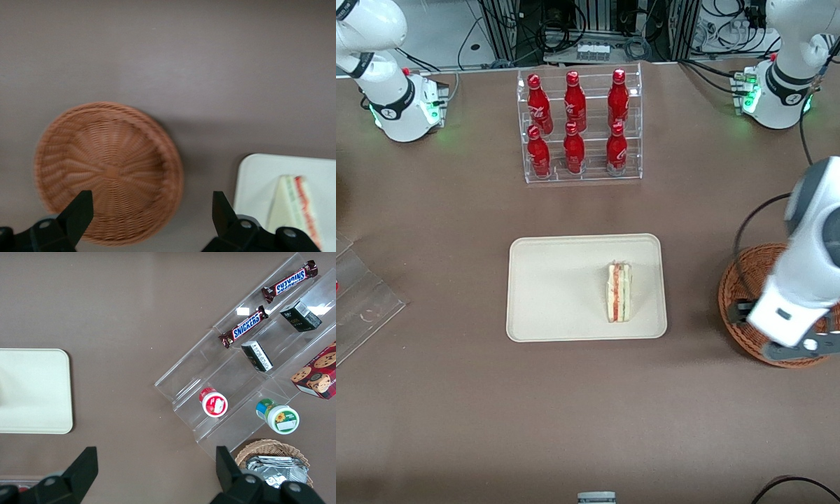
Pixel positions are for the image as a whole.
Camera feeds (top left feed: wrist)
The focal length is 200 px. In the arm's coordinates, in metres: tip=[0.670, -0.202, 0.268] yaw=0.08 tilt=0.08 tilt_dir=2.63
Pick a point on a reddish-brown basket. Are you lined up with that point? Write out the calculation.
Reddish-brown basket: at (107, 170)
Going straight down, the gripper lands at: (169, 143)
Error right in the image ≈ -0.135 m
Error up in the image ≈ -0.066 m
Image right, in the arm's axes = (cos(yaw), sin(yaw)) = (cos(0.08), sin(0.08)) = (0.997, 0.080)
Image up, in the arm's axes = (-sin(yaw), cos(yaw)) = (-0.080, 0.997)
Move = error right × image right + error up × image up = -0.135 × (0.997, 0.080) + (-0.066) × (-0.080, 0.997) = (-0.129, -0.077) m
Goal = tip + move = (0.670, -0.202) + (-0.129, -0.077) = (0.541, -0.279) m
Distance to move = √((-0.129)² + (-0.077)²) = 0.150 m
Lined up (within 0.02 m)? 0.150 ≥ 0.02, so no
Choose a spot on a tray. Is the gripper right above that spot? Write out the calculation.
Tray: at (252, 179)
Going straight down, the gripper lands at: (169, 143)
Error right in the image ≈ 0.170 m
Error up in the image ≈ -0.088 m
Image right, in the arm's axes = (cos(yaw), sin(yaw)) = (cos(0.08), sin(0.08)) = (0.997, 0.080)
Image up, in the arm's axes = (-sin(yaw), cos(yaw)) = (-0.080, 0.997)
Move = error right × image right + error up × image up = 0.170 × (0.997, 0.080) + (-0.088) × (-0.080, 0.997) = (0.177, -0.074) m
Goal = tip + move = (0.670, -0.202) + (0.177, -0.074) = (0.847, -0.276) m
Distance to move = √(0.177² + (-0.074)²) = 0.192 m
Lined up (within 0.02 m)? 0.192 ≥ 0.02, so no
